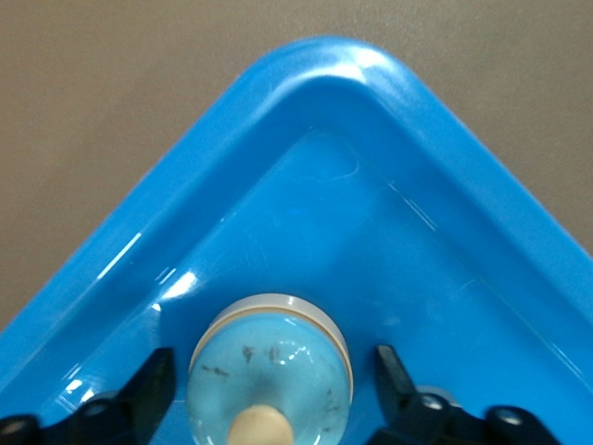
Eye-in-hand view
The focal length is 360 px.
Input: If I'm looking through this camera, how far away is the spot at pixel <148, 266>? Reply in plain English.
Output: Maybe 127 millimeters.
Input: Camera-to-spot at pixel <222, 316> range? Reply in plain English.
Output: Maybe 133 millimeters.
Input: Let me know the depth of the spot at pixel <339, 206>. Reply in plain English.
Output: Its depth is about 140 millimeters.
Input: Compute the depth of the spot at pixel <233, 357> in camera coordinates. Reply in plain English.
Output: Around 111 millimeters.
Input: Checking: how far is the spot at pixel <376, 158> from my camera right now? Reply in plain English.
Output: Estimated at 133 millimeters.
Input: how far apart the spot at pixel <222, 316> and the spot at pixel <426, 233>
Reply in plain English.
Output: It comes to 84 millimeters.
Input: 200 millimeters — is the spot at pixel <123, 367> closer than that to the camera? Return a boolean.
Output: True
